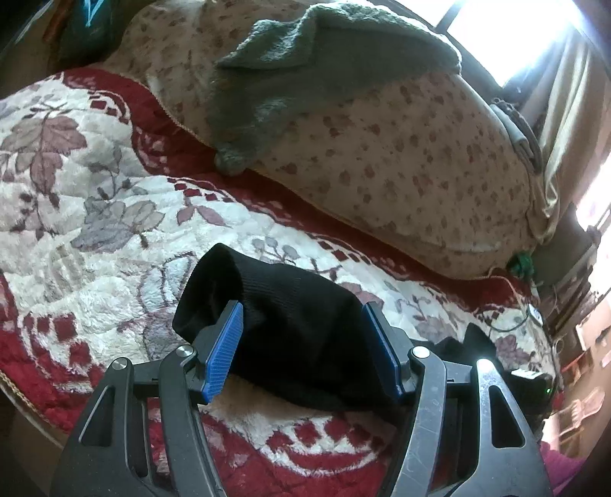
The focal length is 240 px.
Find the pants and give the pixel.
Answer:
[290,291]

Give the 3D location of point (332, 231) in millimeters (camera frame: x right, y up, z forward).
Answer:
(57, 36, 451)

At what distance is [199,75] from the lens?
36.5 cm

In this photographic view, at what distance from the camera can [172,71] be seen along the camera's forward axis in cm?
35.0

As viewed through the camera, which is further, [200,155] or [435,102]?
[435,102]

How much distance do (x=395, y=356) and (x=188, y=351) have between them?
76mm

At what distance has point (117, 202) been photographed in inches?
9.89

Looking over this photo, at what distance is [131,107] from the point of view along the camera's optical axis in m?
0.278

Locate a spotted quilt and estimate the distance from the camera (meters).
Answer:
(382, 153), 0.486 meters

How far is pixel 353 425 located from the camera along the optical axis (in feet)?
0.613

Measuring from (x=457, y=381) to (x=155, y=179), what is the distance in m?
0.431

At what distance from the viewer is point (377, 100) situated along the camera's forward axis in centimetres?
44.2

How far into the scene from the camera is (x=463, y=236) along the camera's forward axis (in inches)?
22.43

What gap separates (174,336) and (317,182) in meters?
0.394

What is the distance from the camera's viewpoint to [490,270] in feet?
1.991

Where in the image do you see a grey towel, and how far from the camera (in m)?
(306, 57), 0.356 m

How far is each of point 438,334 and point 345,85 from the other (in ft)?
1.721

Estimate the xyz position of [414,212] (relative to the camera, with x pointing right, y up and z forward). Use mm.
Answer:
(273, 92, 522)

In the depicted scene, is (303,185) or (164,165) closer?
(164,165)

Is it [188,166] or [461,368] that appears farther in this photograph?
[188,166]
